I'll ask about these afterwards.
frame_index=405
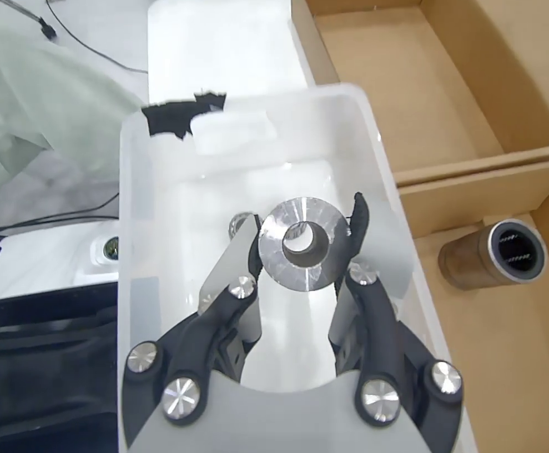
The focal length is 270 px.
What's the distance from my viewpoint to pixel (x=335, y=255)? 11.3 cm
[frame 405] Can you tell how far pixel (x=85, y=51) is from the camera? 119.4 cm
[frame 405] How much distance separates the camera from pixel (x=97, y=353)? 54.4 cm
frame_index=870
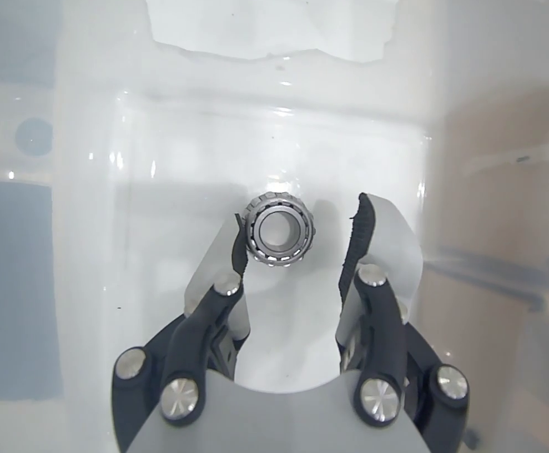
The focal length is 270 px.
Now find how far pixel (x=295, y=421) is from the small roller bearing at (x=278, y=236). 8.1 cm
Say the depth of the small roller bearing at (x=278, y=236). 12.9 cm
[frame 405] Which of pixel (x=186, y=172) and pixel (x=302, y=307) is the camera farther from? pixel (x=186, y=172)
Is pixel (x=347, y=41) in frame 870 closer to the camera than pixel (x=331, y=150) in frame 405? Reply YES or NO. YES
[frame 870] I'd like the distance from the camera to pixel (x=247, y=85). 13.5 cm
